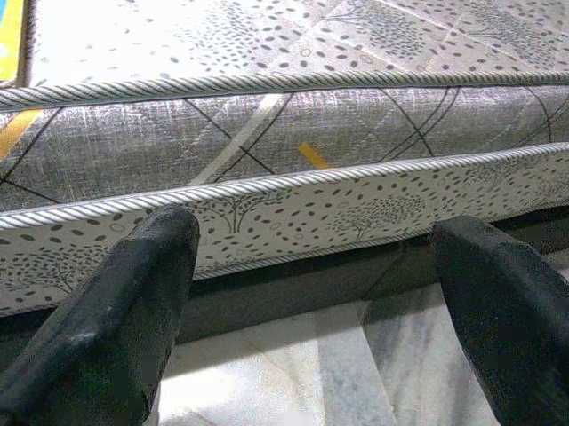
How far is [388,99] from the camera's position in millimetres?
279

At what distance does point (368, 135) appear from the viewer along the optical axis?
0.28 meters

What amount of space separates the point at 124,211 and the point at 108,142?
0.05 metres

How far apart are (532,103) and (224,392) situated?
1.690 feet

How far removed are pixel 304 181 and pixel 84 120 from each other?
0.15 meters

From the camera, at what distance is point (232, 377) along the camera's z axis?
0.54 metres

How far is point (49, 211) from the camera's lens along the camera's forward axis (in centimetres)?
23.1

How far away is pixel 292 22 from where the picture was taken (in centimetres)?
31.0

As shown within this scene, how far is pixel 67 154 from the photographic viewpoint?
21.7 cm

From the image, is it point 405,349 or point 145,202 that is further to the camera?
point 405,349

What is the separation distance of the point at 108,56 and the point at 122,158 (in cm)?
7.3

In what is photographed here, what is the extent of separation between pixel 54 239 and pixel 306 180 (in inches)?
7.32

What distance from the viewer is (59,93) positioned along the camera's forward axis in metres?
0.21

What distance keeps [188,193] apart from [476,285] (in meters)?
0.21

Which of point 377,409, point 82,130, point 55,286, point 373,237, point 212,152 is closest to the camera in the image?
point 82,130

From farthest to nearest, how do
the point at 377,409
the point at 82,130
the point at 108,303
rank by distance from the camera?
the point at 377,409, the point at 82,130, the point at 108,303

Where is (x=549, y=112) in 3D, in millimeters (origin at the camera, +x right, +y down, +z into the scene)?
(249, -91, 339)

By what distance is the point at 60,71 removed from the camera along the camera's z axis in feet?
0.74

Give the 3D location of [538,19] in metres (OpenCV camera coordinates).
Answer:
(0.278, -0.207, 0.396)

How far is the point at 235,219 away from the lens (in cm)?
29.7

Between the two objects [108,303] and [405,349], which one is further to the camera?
[405,349]

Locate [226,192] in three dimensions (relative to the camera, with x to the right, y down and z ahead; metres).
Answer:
(-0.042, -0.013, 0.267)

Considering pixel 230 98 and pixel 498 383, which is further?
pixel 230 98
